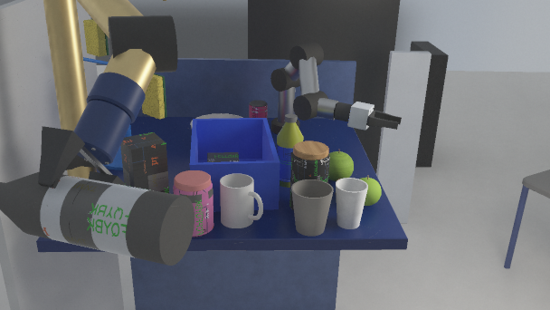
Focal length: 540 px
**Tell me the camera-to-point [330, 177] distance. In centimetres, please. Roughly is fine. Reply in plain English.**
Looks like 138 centimetres.

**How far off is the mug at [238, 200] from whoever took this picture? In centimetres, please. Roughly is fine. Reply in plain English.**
I'd say 115 centimetres.

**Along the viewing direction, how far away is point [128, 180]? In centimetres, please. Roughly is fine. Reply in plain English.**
115 centimetres from the camera.

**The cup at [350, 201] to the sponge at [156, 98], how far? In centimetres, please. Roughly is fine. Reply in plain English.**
Somewhere around 53 centimetres.

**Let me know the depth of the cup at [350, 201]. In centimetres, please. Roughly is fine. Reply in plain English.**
Approximately 115 centimetres.

